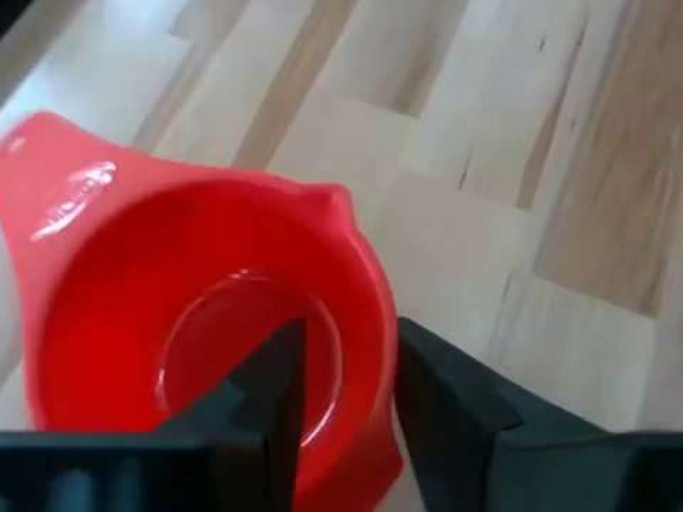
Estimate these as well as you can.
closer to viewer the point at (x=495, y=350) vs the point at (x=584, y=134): the point at (x=495, y=350)
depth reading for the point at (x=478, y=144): 16.9 cm
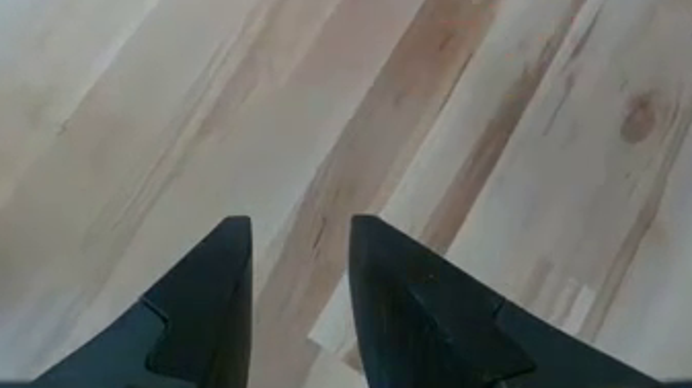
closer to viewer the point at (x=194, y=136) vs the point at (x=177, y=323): the point at (x=177, y=323)
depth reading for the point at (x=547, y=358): 6.8 cm
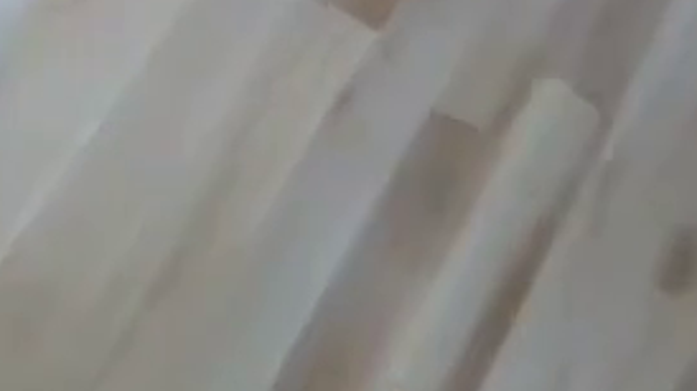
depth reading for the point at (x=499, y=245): 42.6 cm
